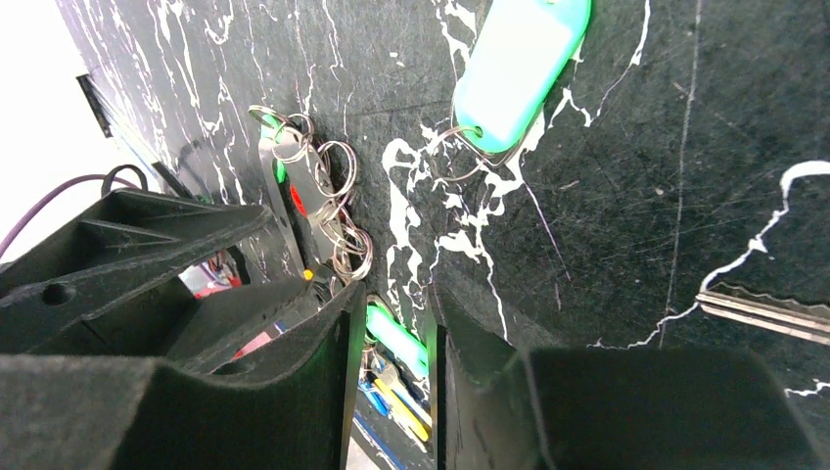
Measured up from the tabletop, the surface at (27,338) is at 0.126 m.
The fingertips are 0.026 m off the tabletop.
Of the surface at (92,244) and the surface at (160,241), the surface at (92,244) is higher.
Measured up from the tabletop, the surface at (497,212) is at 0.000 m.
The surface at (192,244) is 0.064 m above the tabletop.
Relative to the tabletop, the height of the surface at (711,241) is 0.000 m.
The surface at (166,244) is 0.072 m above the tabletop.
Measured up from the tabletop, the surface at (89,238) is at 0.094 m.
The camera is 0.094 m above the tabletop.
